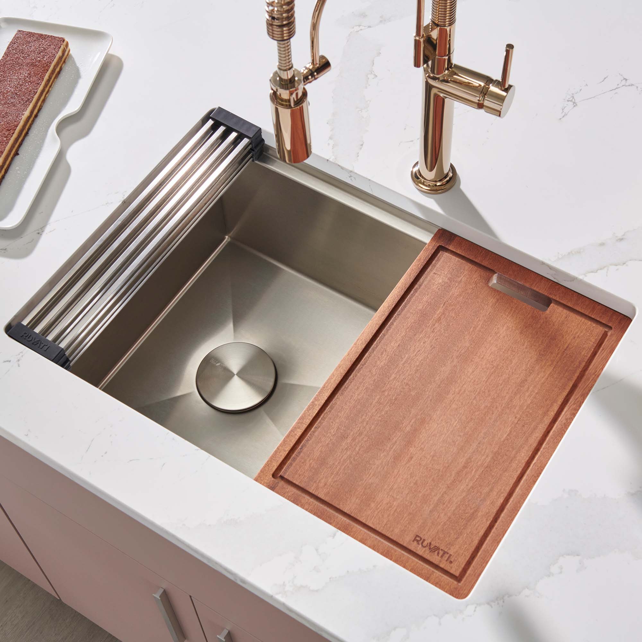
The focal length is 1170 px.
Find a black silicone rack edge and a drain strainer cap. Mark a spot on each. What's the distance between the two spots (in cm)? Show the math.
Black silicone rack edge: at (240, 128), depth ~ 157.6 cm
Drain strainer cap: at (235, 377), depth ~ 163.2 cm
Offset in the image plane ~ 33.7 cm
Depth offset = 163.2 - 157.6 = 5.6 cm
Total distance = sqrt(offset in the image plane**2 + depth offset**2) = sqrt(33.7**2 + 5.6**2) = 34.2 cm
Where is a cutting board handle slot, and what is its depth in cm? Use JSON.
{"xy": [520, 291], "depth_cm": 146.3}
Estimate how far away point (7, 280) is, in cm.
146.1
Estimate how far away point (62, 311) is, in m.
1.45
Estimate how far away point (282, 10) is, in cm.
117.6
